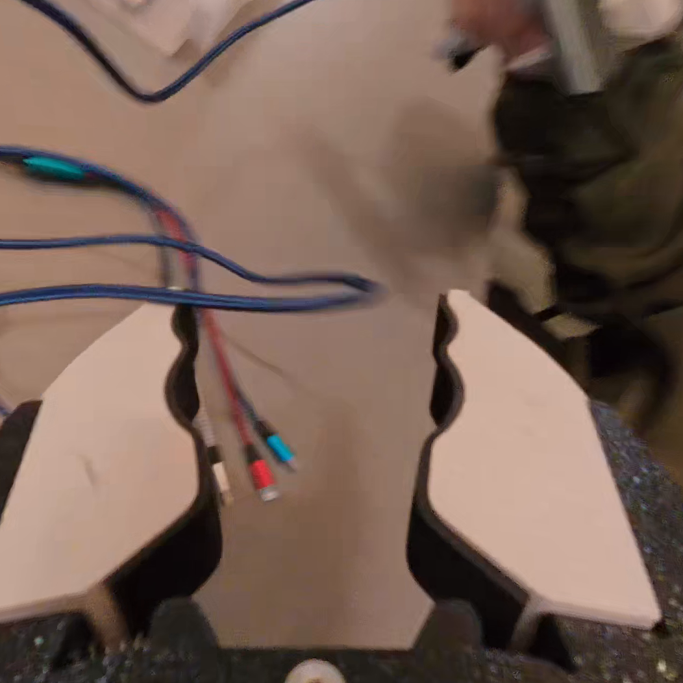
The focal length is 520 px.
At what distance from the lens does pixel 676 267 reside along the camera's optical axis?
1.341 feet

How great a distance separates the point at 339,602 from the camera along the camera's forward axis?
0.263 m

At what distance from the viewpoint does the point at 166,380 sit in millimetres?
93

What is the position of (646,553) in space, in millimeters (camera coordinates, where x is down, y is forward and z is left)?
(27, 68, -38)

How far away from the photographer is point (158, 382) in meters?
0.092

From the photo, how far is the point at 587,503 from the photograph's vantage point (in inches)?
2.91

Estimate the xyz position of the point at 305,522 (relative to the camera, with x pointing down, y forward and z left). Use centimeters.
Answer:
(9.2, 26.7, 2.0)

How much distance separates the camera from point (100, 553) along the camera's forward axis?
0.211 feet

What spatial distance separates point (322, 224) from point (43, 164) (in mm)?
160

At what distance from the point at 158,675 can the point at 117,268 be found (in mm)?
238

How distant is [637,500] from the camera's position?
75 millimetres

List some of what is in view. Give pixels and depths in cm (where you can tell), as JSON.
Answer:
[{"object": "blue braided cable", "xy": [73, 293]}, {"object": "teal splitter", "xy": [53, 170], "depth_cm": 24.5}]

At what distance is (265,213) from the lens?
314 mm
